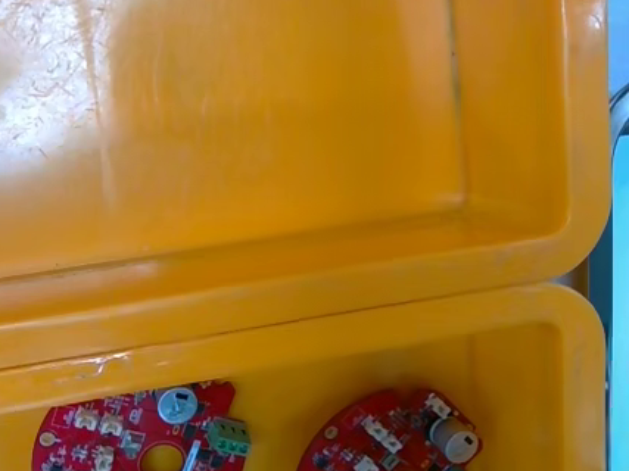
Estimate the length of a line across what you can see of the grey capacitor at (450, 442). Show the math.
True size ≈ 1.5 cm
Opposite edges: (442, 451), (466, 427)
Apparent size = √((466 − 442)² + (451 − 427)²) = 34 px
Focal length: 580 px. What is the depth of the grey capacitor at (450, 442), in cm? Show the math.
Depth = focal length × true size ÷ apparent size = 580 × 1.5 ÷ 34 = 25.6 cm
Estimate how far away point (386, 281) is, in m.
0.19
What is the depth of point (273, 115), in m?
0.24
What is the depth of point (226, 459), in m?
0.26
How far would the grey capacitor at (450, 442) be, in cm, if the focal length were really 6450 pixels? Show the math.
Depth = focal length × true size ÷ apparent size = 6450 × 1.5 ÷ 34 = 284.6 cm
